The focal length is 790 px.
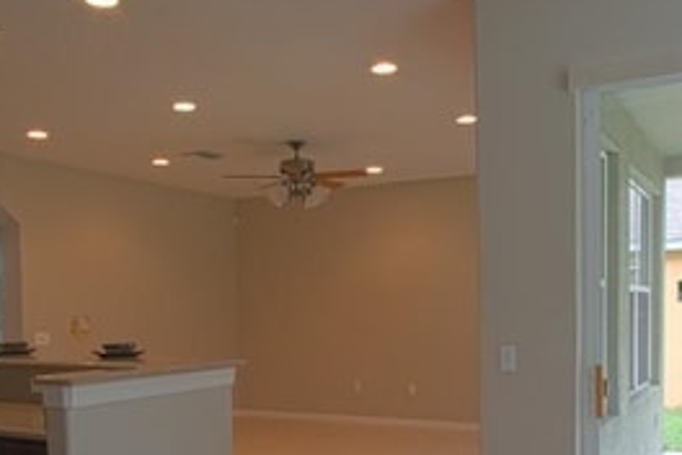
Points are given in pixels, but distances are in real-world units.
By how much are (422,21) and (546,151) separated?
3.72ft

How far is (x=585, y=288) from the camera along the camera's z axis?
3458 millimetres

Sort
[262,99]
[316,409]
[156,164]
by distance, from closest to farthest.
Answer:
[262,99]
[156,164]
[316,409]

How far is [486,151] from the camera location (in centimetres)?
364

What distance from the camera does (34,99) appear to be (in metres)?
5.65

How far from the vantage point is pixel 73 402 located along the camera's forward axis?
285 centimetres

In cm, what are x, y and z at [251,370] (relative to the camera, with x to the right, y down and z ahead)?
(-115, 188, 1001)

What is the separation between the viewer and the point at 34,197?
7685 millimetres

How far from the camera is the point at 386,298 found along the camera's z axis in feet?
29.9

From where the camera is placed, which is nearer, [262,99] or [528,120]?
[528,120]

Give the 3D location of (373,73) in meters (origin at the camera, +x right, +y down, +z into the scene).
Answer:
(0.21, -0.93, 5.15)

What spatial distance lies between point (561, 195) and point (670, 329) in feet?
3.13

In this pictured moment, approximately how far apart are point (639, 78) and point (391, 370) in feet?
20.1

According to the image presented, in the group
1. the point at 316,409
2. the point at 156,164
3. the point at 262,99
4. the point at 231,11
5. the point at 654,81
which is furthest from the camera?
the point at 316,409

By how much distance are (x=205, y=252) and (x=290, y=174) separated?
3425 millimetres

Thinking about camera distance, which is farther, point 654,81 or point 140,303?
point 140,303

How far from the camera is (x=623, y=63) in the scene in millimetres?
3385

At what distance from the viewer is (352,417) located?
9208 mm

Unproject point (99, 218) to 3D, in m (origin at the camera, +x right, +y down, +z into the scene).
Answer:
(-2.51, -0.05, 8.35)

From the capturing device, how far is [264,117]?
6.27 m

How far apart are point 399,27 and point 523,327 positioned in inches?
70.2

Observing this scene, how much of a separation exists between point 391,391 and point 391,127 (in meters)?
3.58

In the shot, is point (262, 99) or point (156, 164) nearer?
point (262, 99)
